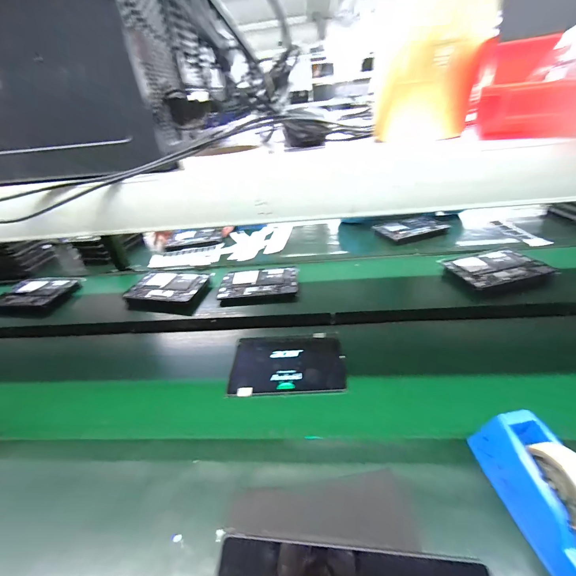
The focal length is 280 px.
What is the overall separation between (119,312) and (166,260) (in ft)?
0.905

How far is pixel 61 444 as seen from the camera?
1.682 feet

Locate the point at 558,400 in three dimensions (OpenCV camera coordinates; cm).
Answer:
(51.6, 21.4, 52.8)

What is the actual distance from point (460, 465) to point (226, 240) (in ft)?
3.673

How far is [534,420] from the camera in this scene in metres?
0.388

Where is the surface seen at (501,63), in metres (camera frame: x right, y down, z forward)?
(0.231, -0.242, 0.298)

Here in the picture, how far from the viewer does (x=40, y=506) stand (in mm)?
454

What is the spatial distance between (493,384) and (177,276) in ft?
3.154

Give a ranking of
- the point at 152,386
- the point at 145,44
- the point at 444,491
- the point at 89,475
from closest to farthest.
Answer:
the point at 145,44
the point at 444,491
the point at 89,475
the point at 152,386

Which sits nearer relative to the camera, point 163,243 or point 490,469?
point 490,469

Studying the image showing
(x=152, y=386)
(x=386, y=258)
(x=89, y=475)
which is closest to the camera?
(x=89, y=475)

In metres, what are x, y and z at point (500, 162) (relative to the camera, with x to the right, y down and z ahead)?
(0.191, -0.112, 0.248)

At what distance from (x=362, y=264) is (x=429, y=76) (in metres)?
0.769

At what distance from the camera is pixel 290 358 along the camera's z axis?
0.645 metres

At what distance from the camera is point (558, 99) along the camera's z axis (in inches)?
8.36

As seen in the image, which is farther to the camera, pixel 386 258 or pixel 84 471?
pixel 386 258

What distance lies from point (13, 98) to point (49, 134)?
50 mm

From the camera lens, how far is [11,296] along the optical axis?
1.022 metres

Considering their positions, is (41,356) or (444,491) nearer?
(444,491)

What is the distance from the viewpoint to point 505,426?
1.292 ft

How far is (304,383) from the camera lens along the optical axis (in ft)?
1.949

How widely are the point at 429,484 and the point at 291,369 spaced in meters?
0.311

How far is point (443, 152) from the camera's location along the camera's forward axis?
27.3cm
